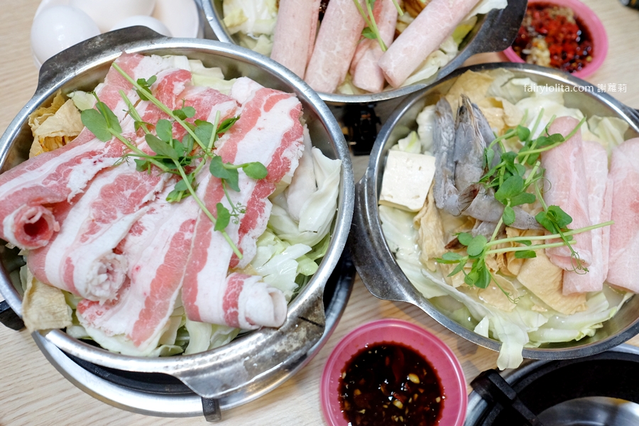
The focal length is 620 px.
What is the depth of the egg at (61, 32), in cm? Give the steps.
Edge pixels: (33, 55), (94, 21)
True span ≈ 4.8 cm
Span in pixels = √((94 − 33)² + (55 − 21)²) = 70 px
Distance from the camera = focal length × true span / span in pixels = 620 × 4.8 / 70 = 42.5 cm
